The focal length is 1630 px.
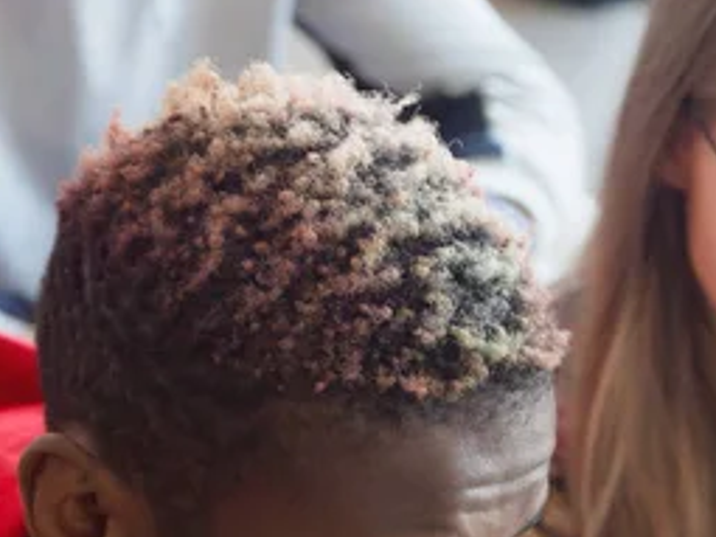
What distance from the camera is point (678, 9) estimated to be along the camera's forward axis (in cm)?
113

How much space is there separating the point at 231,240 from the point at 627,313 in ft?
1.87

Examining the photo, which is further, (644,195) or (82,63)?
(82,63)

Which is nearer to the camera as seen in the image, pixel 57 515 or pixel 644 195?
pixel 57 515

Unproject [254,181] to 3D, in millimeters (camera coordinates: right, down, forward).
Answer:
(-42, -35, 657)

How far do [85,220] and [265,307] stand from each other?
108 mm

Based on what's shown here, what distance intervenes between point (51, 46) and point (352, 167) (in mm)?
880

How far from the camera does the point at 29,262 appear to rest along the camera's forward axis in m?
1.51

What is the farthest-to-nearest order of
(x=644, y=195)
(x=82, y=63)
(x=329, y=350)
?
1. (x=82, y=63)
2. (x=644, y=195)
3. (x=329, y=350)

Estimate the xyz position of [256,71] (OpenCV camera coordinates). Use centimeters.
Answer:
(-4, -9, 72)

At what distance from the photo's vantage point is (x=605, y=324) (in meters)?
1.17

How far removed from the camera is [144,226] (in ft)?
2.18

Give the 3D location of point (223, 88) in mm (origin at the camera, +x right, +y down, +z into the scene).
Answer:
(-58, -77, 706)

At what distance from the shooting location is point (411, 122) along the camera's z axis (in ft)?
2.36

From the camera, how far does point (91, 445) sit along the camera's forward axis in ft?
2.28

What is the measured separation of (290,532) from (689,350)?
0.59 m

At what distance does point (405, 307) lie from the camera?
0.64m

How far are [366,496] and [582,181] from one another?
101 cm

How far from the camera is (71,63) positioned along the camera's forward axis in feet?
4.88

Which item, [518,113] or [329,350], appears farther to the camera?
[518,113]

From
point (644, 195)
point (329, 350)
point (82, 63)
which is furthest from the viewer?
point (82, 63)

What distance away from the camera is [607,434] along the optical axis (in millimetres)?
1164

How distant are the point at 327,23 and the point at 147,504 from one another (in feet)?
3.33
